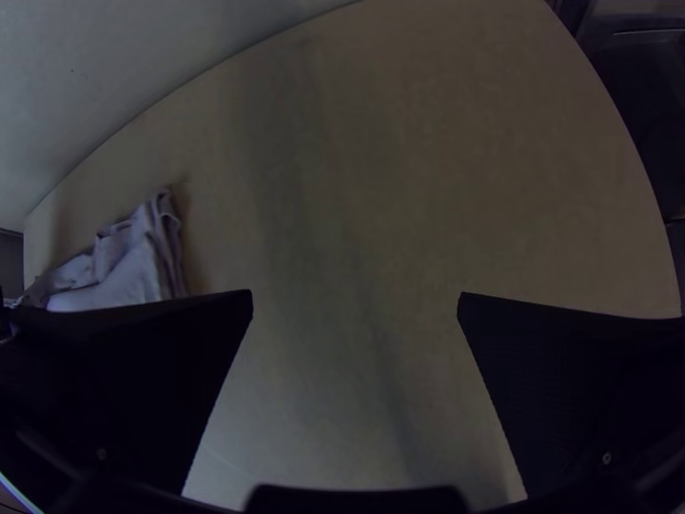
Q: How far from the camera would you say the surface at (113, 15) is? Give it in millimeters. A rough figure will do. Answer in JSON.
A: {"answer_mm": 245}
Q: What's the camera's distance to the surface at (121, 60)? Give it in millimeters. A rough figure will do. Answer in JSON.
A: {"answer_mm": 322}
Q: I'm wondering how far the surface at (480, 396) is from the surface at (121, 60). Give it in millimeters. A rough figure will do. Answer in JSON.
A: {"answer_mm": 599}
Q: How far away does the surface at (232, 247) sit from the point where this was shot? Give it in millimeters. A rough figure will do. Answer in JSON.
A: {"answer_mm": 345}
